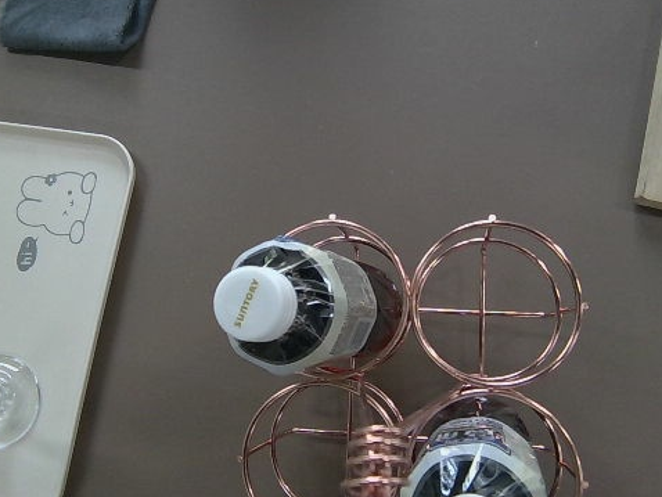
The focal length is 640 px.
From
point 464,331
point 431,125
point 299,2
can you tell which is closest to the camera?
point 464,331

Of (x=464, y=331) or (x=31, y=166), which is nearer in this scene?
(x=464, y=331)

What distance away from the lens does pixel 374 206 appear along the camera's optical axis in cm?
49.2

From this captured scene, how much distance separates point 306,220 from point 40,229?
21.6 cm

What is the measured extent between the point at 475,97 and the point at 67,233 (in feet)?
1.11

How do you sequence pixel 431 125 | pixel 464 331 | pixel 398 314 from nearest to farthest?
1. pixel 398 314
2. pixel 464 331
3. pixel 431 125

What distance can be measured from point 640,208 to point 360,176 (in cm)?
20.4

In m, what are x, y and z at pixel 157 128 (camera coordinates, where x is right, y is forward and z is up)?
(-0.141, 0.523, 0.098)

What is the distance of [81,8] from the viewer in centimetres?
53.9

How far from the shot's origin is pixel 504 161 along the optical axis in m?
0.49

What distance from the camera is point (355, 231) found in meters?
0.49

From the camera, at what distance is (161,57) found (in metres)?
0.54

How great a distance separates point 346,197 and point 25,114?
28.2 cm

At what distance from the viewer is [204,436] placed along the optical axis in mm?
470

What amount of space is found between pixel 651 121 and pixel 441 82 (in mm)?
154

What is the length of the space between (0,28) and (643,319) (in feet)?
1.83

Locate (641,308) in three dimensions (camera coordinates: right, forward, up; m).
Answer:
(0.219, 0.458, -0.042)

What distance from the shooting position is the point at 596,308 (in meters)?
0.46

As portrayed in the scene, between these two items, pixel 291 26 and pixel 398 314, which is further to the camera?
pixel 291 26

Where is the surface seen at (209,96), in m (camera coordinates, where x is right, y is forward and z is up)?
(-0.098, 0.524, 0.124)

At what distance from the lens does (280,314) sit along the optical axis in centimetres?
28.4

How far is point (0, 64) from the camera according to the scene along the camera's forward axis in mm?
549
